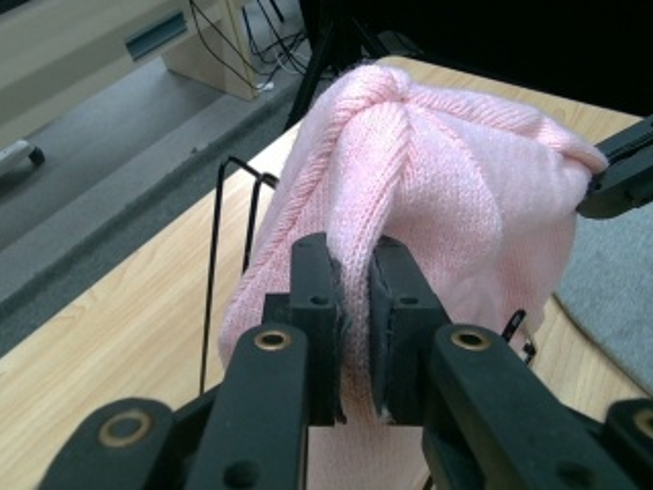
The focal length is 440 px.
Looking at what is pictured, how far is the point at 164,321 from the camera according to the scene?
378 mm

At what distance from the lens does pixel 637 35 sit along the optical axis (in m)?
1.036

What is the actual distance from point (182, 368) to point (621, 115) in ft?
1.619

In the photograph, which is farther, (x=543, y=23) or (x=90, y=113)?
(x=90, y=113)

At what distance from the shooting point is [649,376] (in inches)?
11.61

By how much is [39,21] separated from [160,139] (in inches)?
22.26

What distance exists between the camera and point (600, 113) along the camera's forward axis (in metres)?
0.477

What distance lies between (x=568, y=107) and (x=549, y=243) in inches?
15.83

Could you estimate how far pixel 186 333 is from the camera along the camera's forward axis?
368mm

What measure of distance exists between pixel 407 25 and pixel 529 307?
1455 mm

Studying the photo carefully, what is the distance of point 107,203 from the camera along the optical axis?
1.395 meters

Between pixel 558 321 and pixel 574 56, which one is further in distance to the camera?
pixel 574 56

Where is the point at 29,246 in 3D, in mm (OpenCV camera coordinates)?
(-923, 3, 1313)

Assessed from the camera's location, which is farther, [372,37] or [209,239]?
[372,37]

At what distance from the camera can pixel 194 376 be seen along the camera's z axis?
1.121 ft

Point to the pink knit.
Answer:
(437, 184)

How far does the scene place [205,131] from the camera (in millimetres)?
1573

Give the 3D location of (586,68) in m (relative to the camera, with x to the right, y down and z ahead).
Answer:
(0.658, -0.449, 1.158)
